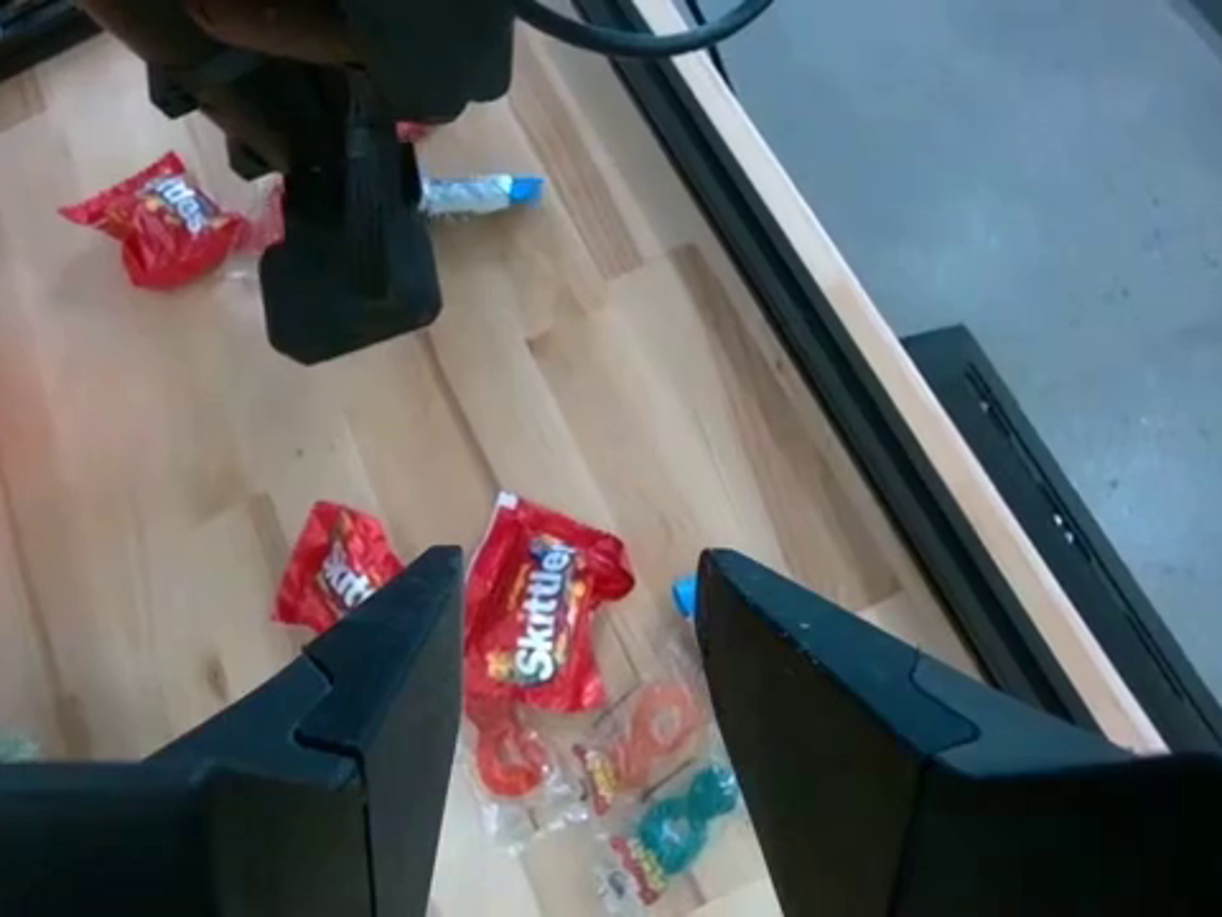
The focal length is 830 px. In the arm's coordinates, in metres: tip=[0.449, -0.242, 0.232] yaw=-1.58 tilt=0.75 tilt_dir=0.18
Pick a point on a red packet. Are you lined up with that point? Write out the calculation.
Red packet: at (339, 569)
Where the gripper would land if lowered straight down: (656, 712)
Error right in the picture ≈ -0.117 m
Error up in the picture ≈ 0.053 m
Picture right, in the arm's axes = (cos(yaw), sin(yaw)) = (cos(-1.58), sin(-1.58)) = (-0.009, -1.000)
Picture up, in the arm's axes = (-sin(yaw), cos(yaw)) = (1.000, -0.009)
Move = error right × picture right + error up × picture up = -0.117 × (-0.009, -1.000) + 0.053 × (1.000, -0.009) = (0.054, 0.117) m
New position = tip + move = (0.449, -0.242) + (0.054, 0.117) = (0.503, -0.125) m
Distance to move = √(0.054² + 0.117²) = 0.129 m
Lined up (within 0.02 m)? 0.129 ≥ 0.02, so no
